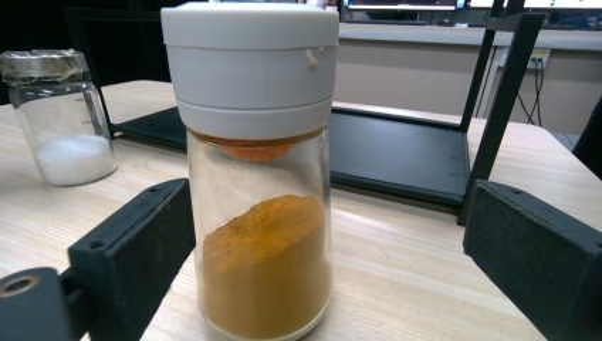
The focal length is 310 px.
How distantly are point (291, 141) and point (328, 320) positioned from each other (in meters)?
0.108

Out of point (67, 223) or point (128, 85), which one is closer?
point (67, 223)

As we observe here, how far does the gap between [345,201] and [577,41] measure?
1.481 metres

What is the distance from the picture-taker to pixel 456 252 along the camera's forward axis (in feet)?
0.702

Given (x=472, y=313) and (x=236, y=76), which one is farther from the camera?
(x=472, y=313)

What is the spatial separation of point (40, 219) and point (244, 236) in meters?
0.213

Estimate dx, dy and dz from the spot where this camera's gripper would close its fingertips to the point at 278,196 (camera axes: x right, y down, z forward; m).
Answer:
(-0.017, 0.003, 0.001)

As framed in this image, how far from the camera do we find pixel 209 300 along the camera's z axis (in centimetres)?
14.1

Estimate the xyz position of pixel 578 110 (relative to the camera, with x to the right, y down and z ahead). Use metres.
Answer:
(1.192, -0.261, 1.319)

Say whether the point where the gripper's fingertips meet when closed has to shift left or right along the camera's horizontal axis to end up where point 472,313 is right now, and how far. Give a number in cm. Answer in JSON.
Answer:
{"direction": "right", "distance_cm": 8.6}

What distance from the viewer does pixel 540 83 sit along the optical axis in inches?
52.69

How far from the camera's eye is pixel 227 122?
0.314 feet

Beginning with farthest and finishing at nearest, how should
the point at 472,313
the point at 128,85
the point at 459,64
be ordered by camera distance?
the point at 459,64
the point at 128,85
the point at 472,313

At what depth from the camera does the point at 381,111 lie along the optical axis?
0.474 meters

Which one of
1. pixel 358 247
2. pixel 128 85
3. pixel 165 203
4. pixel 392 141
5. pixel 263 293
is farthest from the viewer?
pixel 128 85

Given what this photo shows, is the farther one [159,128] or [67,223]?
[159,128]

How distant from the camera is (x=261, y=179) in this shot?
109mm

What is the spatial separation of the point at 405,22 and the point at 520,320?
197.7 cm

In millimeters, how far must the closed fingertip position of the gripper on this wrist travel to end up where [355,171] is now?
188

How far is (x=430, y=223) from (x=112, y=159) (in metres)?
0.300

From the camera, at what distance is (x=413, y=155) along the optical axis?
332 mm

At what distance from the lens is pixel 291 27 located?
8.4 cm

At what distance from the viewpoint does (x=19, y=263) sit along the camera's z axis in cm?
19.2

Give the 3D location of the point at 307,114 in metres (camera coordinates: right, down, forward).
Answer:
(0.002, -0.018, 0.101)

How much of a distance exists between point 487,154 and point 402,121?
24.2cm

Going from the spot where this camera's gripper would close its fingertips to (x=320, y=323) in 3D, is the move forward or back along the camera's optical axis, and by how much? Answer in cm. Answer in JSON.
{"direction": "forward", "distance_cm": 5.0}

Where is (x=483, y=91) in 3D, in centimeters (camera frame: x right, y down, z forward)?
(84.0, -36.5, 141.5)
